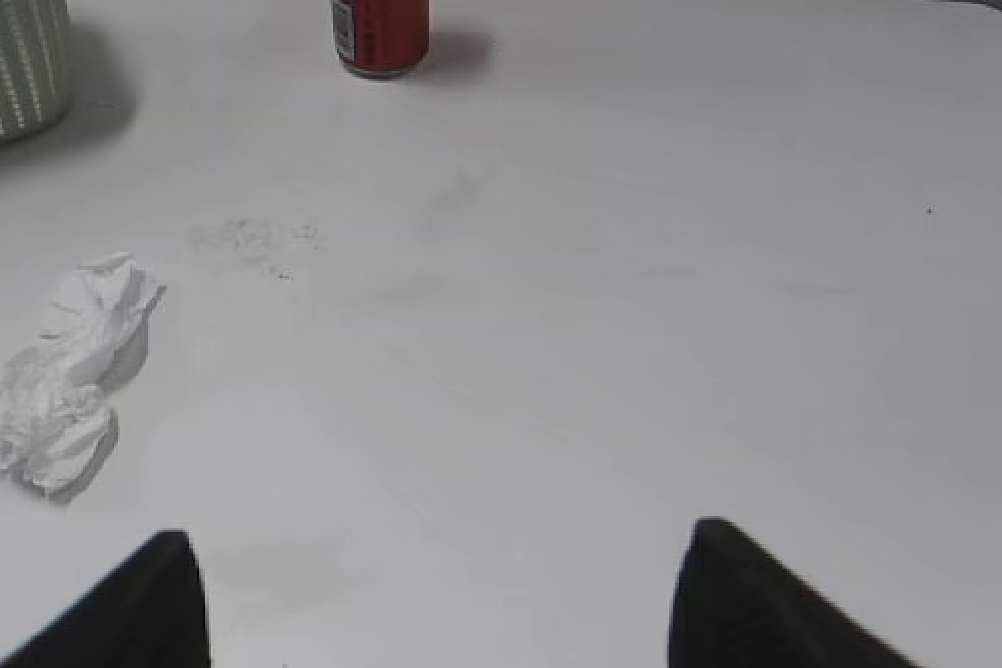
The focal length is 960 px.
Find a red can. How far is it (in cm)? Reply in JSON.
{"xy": [376, 14], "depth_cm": 53.1}
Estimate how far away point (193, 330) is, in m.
0.435
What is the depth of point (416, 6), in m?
0.538
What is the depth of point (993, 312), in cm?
44.3
